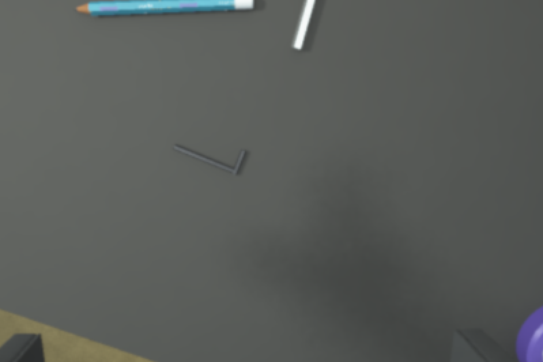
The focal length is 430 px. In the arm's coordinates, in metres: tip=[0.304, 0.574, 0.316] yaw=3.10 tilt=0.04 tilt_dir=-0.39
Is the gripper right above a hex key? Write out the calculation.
Hex key: pixel (212, 161)
Going straight down, the gripper lands at: (257, 167)
Gap right in the picture ~ -0.038 m
Gap up in the picture ~ 0.006 m
Picture right, in the arm's axes = (cos(yaw), sin(yaw)) = (cos(3.10), sin(3.10)) = (-0.999, 0.042)
Picture up, in the arm's axes = (-sin(yaw), cos(yaw)) = (-0.042, -0.999)
Move = gap right * picture right + gap up * picture up = -0.038 * (-0.999, 0.042) + 0.006 * (-0.042, -0.999) = (0.038, -0.008) m
New position = tip + move = (0.304, 0.574) + (0.038, -0.008) = (0.342, 0.566) m
Distance to move = sqrt(0.038**2 + (-0.008)**2) = 0.039 m
Lined up (within 0.02 m)? 0.039 >= 0.02, so no
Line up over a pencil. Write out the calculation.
Pencil: pixel (168, 6)
Going straight down, the gripper lands at: (257, 167)
Gap right in the picture ~ -0.070 m
Gap up in the picture ~ 0.131 m
Picture right, in the arm's axes = (cos(yaw), sin(yaw)) = (cos(3.10), sin(3.10)) = (-0.999, 0.042)
Picture up, in the arm's axes = (-sin(yaw), cos(yaw)) = (-0.042, -0.999)
Move = gap right * picture right + gap up * picture up = -0.070 * (-0.999, 0.042) + 0.131 * (-0.042, -0.999) = (0.064, -0.134) m
New position = tip + move = (0.304, 0.574) + (0.064, -0.134) = (0.368, 0.440) m
Distance to move = sqrt(0.064**2 + (-0.134)**2) = 0.148 m
Already lined up (within 0.02 m)? 0.148 >= 0.02, so no
